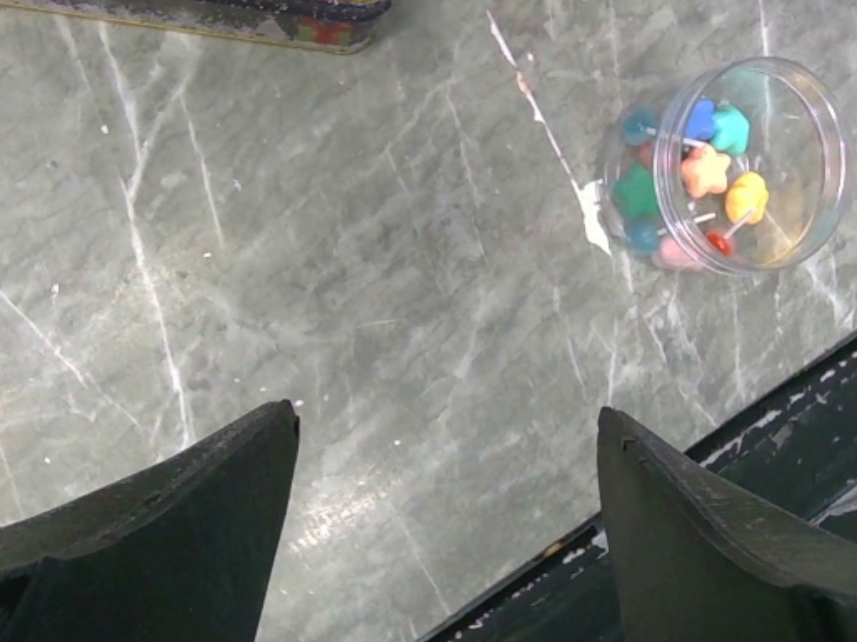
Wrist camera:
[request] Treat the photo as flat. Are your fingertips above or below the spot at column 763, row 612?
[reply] The fingertips appear above the spot at column 763, row 612 in the photo.
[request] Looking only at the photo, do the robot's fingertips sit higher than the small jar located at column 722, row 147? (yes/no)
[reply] No.
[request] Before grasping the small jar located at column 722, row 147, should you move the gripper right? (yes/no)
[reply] yes
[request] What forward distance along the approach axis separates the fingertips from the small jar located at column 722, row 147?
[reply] That'd be 187 millimeters.
